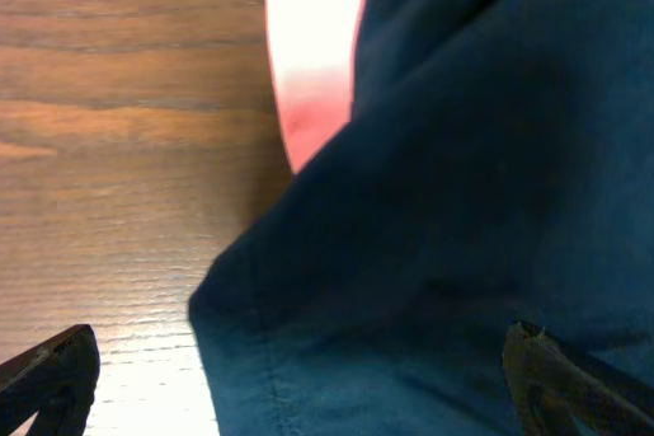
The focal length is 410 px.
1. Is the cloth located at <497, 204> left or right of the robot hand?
For the cloth located at <497, 204>, it's right.
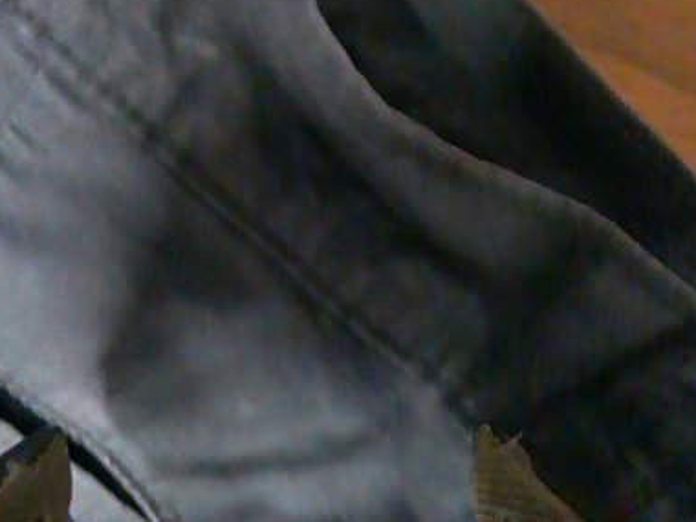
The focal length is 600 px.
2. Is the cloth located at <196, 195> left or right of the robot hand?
For the cloth located at <196, 195>, it's left.
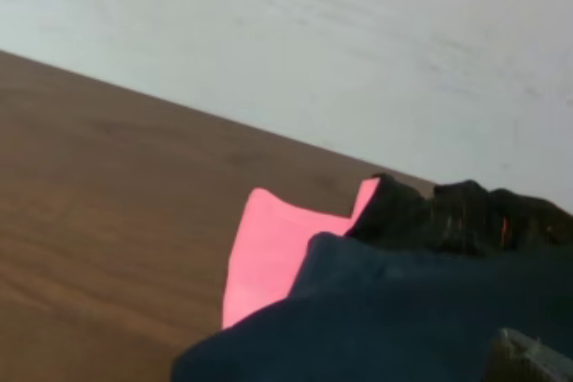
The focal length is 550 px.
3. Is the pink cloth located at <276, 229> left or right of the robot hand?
For the pink cloth located at <276, 229>, it's right.
